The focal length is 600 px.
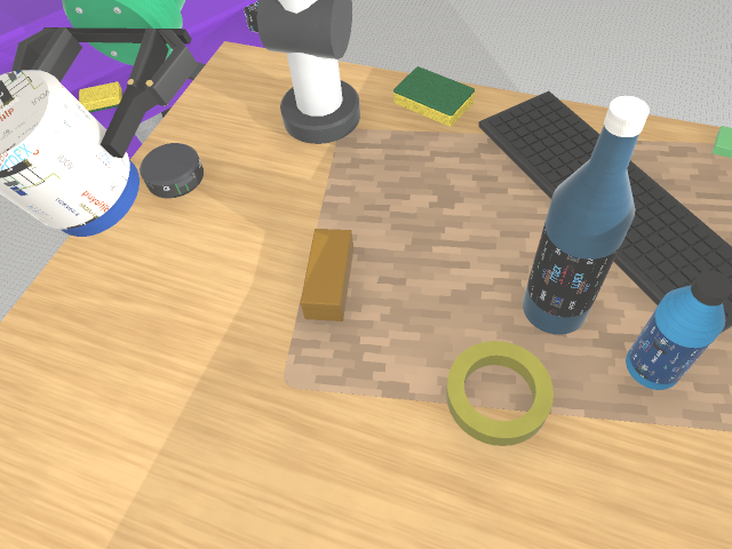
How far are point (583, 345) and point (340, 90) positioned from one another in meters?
0.500

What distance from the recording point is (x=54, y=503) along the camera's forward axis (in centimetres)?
62.3

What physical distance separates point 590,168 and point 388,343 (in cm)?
30.5

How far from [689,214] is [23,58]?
2.465 feet

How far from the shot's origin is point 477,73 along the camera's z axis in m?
1.990

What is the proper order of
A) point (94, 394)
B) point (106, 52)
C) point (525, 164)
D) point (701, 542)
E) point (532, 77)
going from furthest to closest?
point (532, 77), point (525, 164), point (94, 394), point (701, 542), point (106, 52)

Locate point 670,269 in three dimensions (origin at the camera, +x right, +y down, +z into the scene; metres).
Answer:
(0.368, -0.006, 0.718)

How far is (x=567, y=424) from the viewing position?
2.086 feet

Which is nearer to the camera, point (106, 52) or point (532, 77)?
point (106, 52)

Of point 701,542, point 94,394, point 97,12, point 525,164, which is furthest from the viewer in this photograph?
point 525,164

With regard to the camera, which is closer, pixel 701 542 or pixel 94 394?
pixel 701 542

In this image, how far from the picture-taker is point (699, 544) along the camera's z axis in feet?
1.845

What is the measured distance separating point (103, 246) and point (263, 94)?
36.2 centimetres

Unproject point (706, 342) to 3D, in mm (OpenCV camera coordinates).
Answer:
(322, 64, 563)

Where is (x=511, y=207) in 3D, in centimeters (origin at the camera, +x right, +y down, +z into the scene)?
(19.9, -9.1, 81.1)

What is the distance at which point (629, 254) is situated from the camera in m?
0.734

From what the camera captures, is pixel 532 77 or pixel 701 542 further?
pixel 532 77

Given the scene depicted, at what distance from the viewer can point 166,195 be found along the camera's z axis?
850 mm

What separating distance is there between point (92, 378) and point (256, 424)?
0.213m

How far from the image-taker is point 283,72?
3.320ft

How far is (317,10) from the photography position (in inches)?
29.40

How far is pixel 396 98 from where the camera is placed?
936 millimetres

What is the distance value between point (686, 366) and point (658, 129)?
42.3 cm
